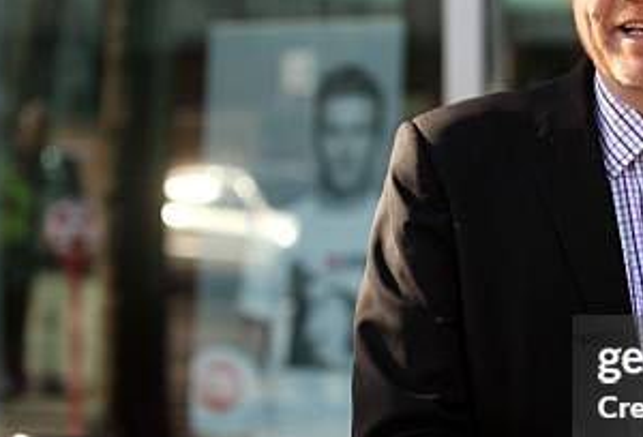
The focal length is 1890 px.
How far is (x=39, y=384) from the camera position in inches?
296

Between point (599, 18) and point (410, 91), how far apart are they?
4.64 metres

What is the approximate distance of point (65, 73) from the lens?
7.44 metres

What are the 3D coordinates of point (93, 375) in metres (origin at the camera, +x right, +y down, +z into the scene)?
(-0.89, 0.62, 7.47)

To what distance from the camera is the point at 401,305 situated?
7.22 feet

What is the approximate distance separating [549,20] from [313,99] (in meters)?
0.99

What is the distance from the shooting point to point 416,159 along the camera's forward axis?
226 centimetres

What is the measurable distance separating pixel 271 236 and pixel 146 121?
0.67m

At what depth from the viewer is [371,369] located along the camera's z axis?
221 centimetres

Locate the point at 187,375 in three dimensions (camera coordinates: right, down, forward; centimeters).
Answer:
(-51, 60, 730)

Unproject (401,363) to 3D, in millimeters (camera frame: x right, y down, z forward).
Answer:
(93, 167, 2183)

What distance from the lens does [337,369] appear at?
705 centimetres

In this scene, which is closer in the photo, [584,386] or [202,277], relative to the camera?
[584,386]

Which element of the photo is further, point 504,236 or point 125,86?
point 125,86

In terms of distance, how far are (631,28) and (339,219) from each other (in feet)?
15.8

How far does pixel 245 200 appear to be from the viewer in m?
7.15

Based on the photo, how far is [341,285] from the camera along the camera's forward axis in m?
7.01

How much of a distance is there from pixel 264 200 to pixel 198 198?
11.3 inches

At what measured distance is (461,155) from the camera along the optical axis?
225cm

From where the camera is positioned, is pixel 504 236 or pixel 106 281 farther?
pixel 106 281

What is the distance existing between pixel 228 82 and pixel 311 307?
910 millimetres
